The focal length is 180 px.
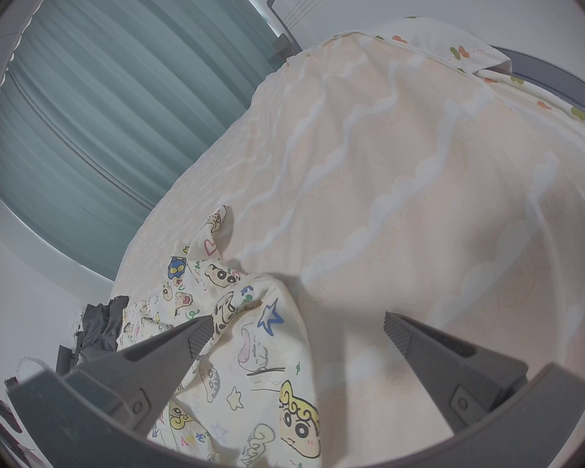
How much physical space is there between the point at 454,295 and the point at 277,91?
1.201 ft

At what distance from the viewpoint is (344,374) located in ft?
0.309

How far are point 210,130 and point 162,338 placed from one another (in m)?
1.537

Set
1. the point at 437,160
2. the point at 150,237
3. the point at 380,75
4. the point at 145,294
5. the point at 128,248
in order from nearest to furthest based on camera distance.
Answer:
the point at 437,160
the point at 380,75
the point at 145,294
the point at 150,237
the point at 128,248

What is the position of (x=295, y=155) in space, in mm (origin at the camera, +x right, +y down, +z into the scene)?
(3, -93, 204)

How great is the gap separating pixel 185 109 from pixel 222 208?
131.0 centimetres

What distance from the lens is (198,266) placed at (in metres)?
0.208

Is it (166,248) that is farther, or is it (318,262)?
(166,248)

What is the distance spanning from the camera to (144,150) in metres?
1.121

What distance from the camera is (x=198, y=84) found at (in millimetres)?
951

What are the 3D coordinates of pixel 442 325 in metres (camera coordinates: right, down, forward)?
(0.080, 0.050, 0.074)

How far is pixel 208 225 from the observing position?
262 millimetres

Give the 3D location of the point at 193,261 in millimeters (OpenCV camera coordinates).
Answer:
(-127, 36, 215)

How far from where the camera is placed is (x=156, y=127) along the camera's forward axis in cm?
104.5

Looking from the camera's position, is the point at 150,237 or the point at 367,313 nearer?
the point at 367,313

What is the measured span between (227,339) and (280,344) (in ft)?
0.231

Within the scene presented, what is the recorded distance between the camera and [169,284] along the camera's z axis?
11.07 inches

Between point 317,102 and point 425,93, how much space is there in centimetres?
12.2

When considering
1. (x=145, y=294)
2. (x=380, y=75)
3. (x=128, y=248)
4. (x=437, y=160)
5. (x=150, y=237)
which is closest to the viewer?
(x=437, y=160)

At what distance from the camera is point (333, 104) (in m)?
0.165

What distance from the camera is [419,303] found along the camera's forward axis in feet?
0.282

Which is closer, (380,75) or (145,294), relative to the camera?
(380,75)

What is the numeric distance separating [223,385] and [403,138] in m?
0.271
